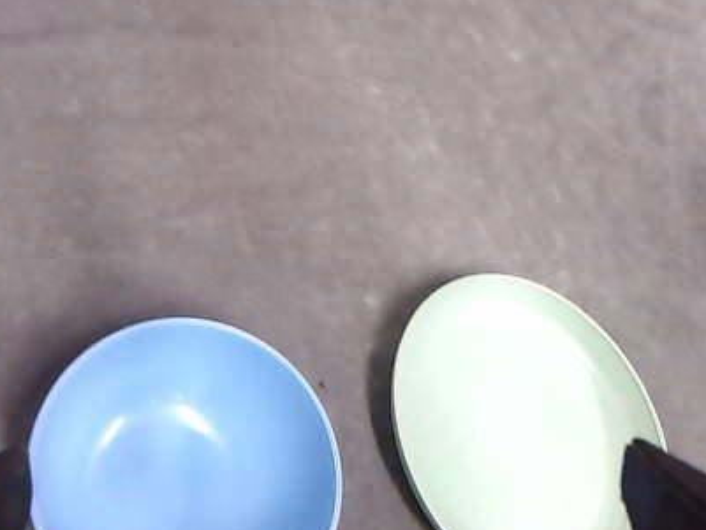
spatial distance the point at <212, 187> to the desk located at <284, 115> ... 9 cm
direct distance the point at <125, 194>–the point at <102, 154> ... 3 cm
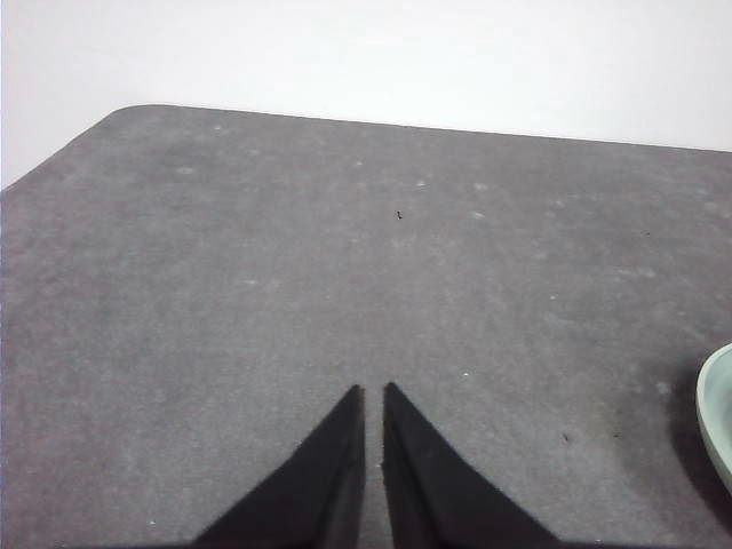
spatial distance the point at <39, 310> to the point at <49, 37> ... 49 cm
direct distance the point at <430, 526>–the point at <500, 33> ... 70 cm
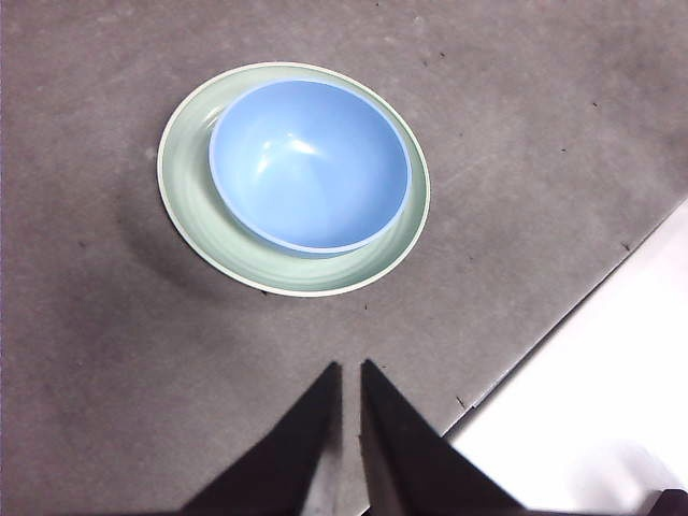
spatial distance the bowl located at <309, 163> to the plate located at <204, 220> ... 9 cm
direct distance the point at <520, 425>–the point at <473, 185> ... 20 cm
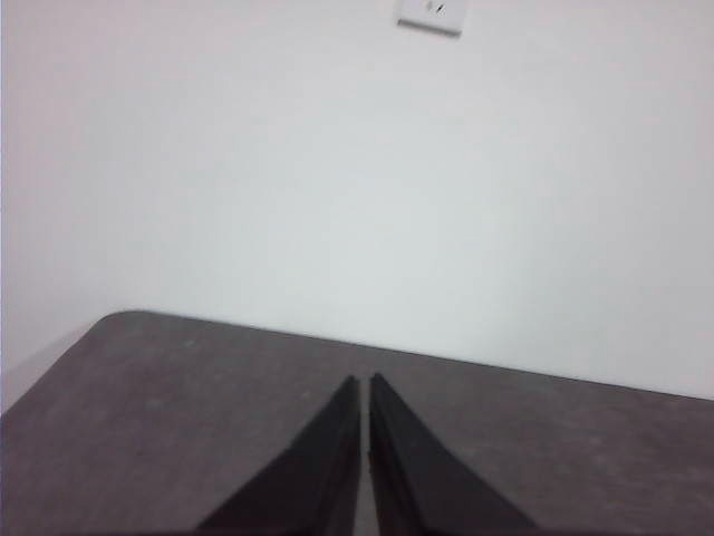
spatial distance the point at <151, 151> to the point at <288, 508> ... 72 cm
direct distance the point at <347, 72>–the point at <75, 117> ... 37 cm
